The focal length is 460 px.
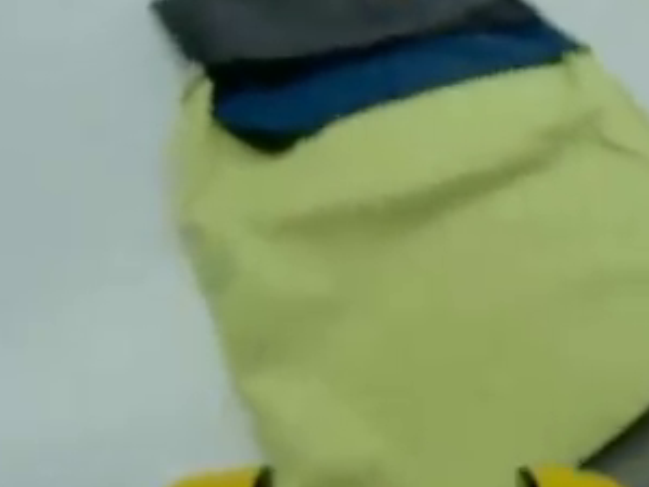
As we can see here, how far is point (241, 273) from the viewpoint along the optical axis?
0.590ft

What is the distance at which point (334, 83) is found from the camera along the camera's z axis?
10.25 inches

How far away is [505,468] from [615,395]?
0.225 feet

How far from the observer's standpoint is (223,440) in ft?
0.50

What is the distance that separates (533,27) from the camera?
34.1cm

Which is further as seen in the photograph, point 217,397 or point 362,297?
point 362,297

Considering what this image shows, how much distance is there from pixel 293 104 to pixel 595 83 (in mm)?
250

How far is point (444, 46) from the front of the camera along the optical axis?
11.89 inches

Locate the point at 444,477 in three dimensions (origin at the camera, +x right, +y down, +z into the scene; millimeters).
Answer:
(41, 83, 145)

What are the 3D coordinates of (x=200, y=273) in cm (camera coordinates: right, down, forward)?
(-5.1, 1.2, 18.5)

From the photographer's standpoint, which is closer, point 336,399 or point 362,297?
point 336,399

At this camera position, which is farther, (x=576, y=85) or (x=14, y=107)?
(x=576, y=85)

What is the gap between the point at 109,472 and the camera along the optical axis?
0.14 metres

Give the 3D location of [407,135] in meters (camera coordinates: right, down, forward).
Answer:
(0.044, -0.059, 0.244)

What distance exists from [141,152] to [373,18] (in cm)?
18.9

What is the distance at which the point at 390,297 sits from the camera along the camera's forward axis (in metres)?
0.19

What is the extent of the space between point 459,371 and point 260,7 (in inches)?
10.58

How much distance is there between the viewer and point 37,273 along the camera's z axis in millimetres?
181

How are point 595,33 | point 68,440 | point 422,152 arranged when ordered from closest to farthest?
point 68,440
point 422,152
point 595,33

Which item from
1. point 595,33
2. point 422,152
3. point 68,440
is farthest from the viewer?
point 595,33

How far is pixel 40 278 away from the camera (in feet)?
0.59

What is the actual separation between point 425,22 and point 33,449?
348 mm

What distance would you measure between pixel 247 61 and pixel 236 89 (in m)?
0.02
